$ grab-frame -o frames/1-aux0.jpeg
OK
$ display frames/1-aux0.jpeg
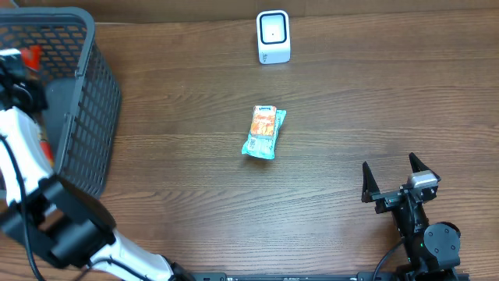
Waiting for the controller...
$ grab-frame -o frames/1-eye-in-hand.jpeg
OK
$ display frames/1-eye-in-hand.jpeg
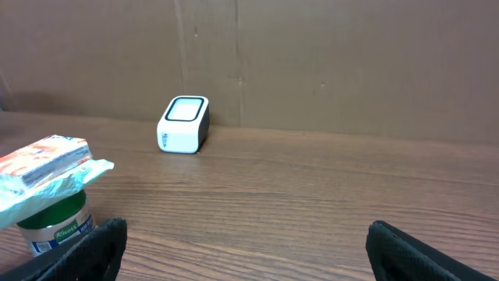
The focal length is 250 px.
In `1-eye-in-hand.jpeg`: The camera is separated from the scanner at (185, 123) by 515 millimetres.
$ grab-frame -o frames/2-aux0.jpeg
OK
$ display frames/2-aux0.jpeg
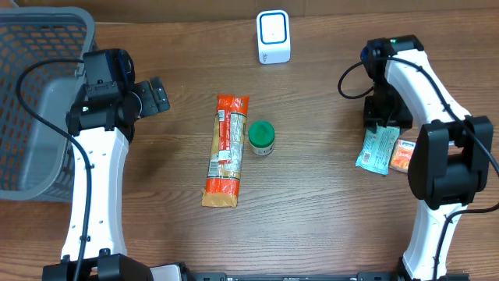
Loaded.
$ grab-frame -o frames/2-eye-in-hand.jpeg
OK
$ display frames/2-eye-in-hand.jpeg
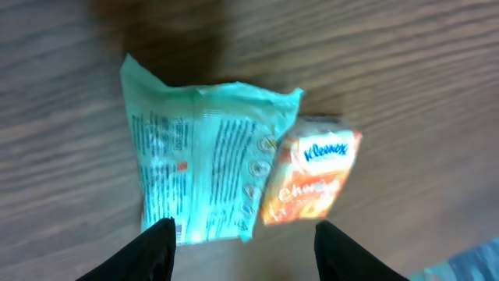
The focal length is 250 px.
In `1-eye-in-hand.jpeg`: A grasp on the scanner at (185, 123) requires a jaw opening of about 111 millimetres.
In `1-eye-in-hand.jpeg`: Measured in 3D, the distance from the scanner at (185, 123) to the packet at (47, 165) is 277 millimetres.
